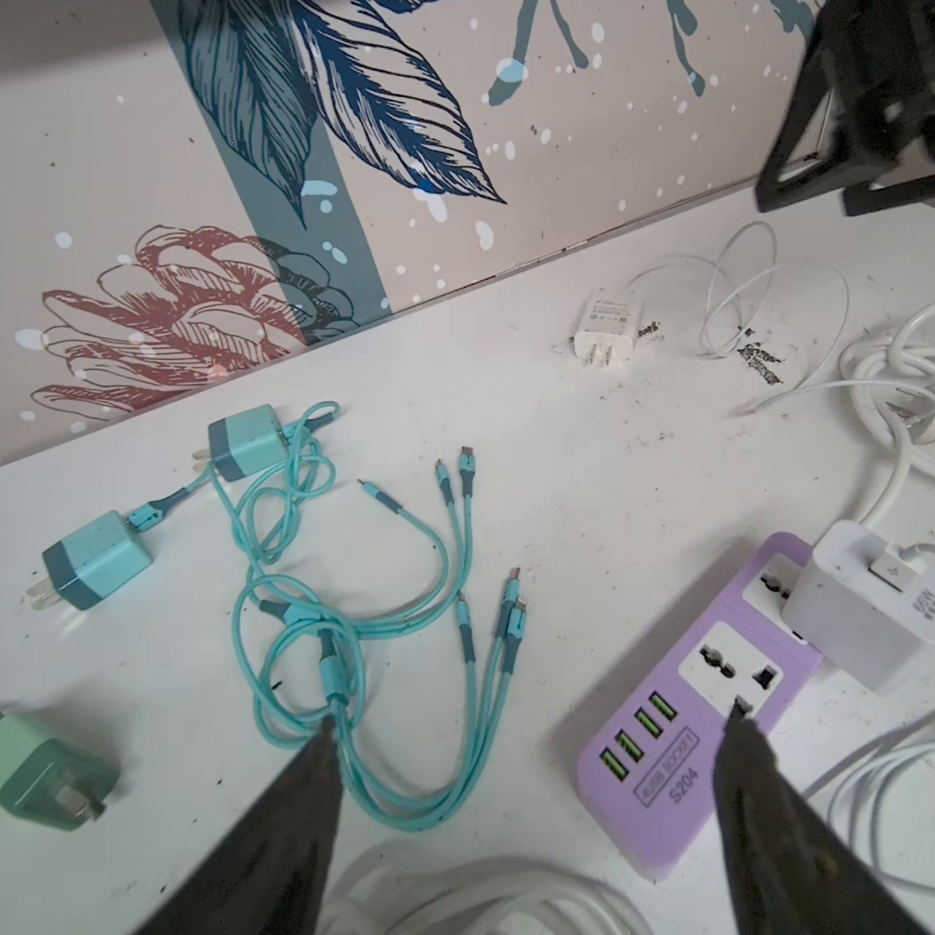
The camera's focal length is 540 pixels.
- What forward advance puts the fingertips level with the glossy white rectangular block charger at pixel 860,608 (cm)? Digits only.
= 9.7
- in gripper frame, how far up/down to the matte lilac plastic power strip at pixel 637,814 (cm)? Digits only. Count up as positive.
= -12.6
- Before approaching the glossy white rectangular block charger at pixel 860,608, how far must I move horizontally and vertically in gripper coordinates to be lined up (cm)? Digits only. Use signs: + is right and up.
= (13.4, -5.8)
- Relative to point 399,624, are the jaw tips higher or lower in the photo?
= Lower
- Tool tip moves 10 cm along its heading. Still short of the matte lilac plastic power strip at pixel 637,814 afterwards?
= No
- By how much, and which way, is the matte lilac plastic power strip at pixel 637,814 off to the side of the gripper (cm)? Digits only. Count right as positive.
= 4.7
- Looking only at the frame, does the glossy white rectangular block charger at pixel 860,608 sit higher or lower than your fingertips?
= Higher
